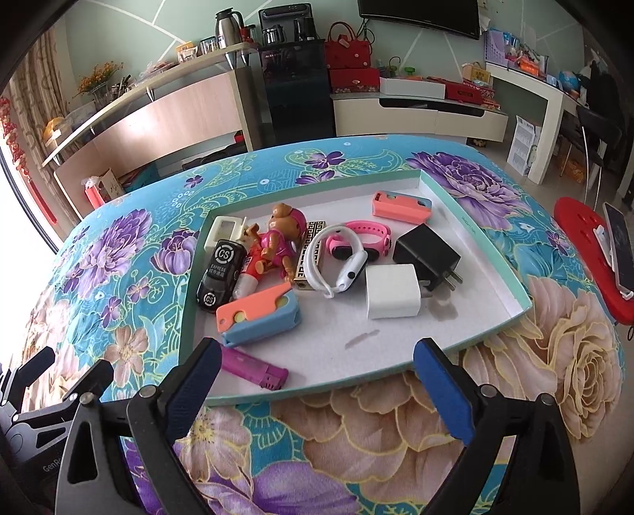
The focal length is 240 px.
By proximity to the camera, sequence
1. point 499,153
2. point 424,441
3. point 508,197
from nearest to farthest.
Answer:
point 424,441, point 508,197, point 499,153

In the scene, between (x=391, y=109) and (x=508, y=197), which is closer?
(x=508, y=197)

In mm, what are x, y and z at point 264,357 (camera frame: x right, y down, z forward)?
(-42, 69, 187)

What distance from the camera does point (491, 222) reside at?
24.8 centimetres

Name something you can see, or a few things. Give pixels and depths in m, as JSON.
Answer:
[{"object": "black plug", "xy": [426, 252], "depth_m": 0.198}, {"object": "glossy black toy car", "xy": [220, 273], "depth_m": 0.206}, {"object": "purple lighter", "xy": [254, 369], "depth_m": 0.171}, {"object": "boxy white charger", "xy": [392, 291], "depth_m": 0.179}, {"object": "shallow white tray", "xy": [468, 234], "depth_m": 0.226}]

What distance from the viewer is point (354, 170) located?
352 millimetres

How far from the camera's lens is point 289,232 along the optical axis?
0.757 ft

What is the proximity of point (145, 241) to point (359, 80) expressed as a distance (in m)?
1.450

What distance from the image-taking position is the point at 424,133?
4.053 feet

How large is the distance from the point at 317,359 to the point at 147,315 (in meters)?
0.201

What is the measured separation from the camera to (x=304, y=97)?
1.021 m

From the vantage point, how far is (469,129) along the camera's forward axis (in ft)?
3.912

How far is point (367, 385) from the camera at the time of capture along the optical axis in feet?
0.538

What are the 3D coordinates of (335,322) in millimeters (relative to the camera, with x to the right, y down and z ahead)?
(16, 42, 199)

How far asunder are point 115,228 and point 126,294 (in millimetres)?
226

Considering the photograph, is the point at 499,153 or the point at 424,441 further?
the point at 499,153

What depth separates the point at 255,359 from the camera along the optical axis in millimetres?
178

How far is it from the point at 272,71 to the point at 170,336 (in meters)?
1.259
